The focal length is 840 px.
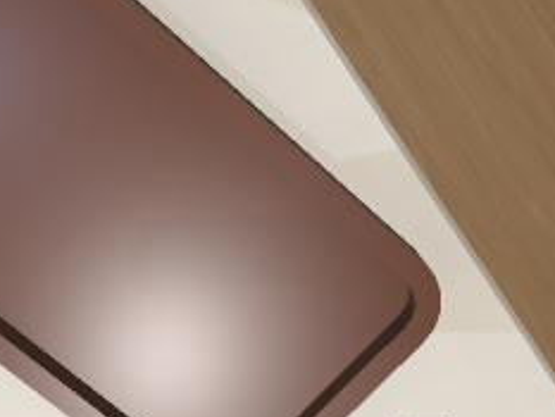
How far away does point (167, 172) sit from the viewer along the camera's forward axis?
0.240m

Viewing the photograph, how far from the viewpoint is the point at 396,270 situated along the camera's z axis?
241 millimetres

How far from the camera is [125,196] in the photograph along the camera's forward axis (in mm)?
241

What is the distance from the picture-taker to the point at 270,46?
23.5 centimetres

